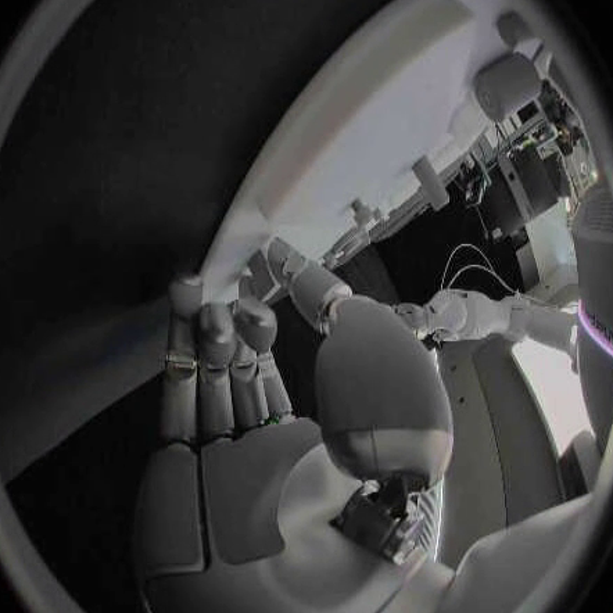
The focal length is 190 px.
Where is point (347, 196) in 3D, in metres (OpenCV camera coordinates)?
(0.025, -0.052, 0.104)

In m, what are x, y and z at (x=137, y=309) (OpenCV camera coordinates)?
(-0.100, 0.001, 0.084)

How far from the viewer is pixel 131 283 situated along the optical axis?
6.6 centimetres

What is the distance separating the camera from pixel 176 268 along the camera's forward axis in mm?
87

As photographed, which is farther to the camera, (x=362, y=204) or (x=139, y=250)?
(x=362, y=204)

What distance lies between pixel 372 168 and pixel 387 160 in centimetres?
1.3

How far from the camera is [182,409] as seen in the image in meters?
0.072

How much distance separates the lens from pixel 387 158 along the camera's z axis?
0.090 meters

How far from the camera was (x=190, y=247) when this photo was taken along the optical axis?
3.26 inches

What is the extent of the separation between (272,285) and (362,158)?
77 mm

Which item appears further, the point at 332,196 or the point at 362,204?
the point at 362,204

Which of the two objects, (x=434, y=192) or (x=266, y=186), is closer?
(x=266, y=186)

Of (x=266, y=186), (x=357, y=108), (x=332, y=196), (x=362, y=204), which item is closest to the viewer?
(x=357, y=108)

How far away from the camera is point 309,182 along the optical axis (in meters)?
0.067

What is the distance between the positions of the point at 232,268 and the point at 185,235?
0.048 metres

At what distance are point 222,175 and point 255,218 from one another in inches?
1.17

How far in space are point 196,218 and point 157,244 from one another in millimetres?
20

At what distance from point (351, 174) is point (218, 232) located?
0.070 meters

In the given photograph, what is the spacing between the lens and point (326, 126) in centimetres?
5.1

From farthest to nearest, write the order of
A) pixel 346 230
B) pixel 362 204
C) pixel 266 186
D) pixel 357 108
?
pixel 346 230, pixel 362 204, pixel 266 186, pixel 357 108

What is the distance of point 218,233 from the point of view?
86 millimetres

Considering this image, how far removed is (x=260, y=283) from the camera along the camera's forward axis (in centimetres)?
12.3

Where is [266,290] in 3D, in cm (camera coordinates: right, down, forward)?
(-2.6, -0.8, 12.1)
